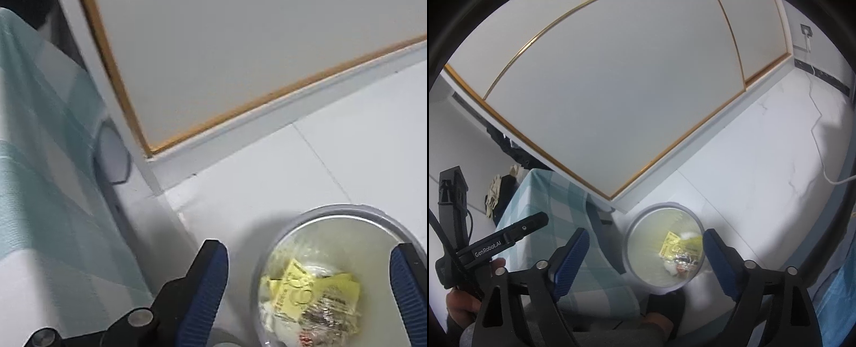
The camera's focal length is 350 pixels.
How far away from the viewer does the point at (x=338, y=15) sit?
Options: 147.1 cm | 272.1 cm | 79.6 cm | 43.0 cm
43.0 cm

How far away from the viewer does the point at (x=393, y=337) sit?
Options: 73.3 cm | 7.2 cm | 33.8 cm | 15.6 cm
33.8 cm

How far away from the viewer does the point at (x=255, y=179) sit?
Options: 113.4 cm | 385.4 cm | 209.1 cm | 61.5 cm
61.5 cm

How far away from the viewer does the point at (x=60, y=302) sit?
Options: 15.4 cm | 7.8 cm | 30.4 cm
15.4 cm

